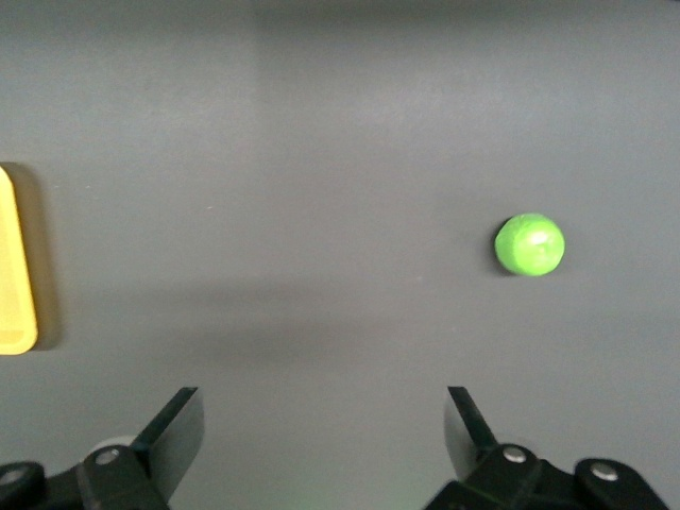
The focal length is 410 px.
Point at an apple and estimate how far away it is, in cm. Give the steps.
Pixel: (530, 244)
Opposite edges: (530, 213), (530, 275)
Apparent span = 275 − 213 = 62 px
Real span ≈ 7.5 cm
Depth = focal length × real span / apparent span = 410 × 7.5 / 62 = 49.6 cm
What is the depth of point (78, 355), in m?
0.587
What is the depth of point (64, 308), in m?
0.572
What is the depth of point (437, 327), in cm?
55.9
